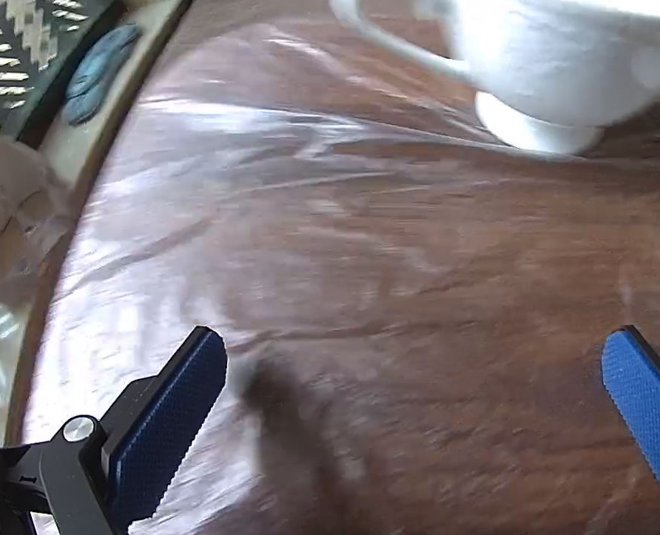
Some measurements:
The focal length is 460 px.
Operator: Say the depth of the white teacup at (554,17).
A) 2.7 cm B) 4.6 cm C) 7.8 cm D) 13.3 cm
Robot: C) 7.8 cm
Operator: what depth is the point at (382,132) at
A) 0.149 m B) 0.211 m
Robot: A) 0.149 m
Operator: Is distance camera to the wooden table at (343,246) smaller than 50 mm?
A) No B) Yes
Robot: A) No
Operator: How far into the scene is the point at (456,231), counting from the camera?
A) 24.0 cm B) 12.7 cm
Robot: B) 12.7 cm
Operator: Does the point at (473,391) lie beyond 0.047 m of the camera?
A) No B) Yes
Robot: B) Yes
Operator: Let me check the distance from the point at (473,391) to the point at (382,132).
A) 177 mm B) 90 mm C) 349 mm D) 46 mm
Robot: B) 90 mm
